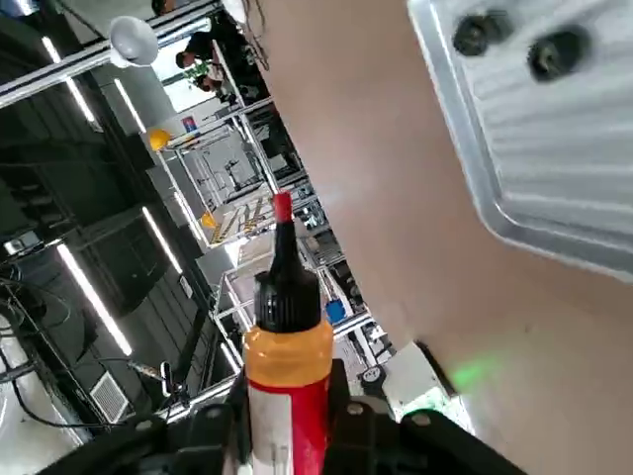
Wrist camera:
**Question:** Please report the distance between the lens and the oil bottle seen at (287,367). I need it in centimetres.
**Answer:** It's roughly 11.3 centimetres from the lens.

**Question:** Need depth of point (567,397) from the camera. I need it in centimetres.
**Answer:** Roughly 32.7 centimetres.

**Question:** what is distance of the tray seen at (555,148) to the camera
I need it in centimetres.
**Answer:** Maybe 20.9 centimetres.

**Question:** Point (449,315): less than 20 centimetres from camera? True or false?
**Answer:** false

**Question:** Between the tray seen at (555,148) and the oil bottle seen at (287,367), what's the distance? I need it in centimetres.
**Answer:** Around 19.0 centimetres, point to point.

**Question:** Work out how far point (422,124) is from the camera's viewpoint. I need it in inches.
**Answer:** It's 13.8 inches away.

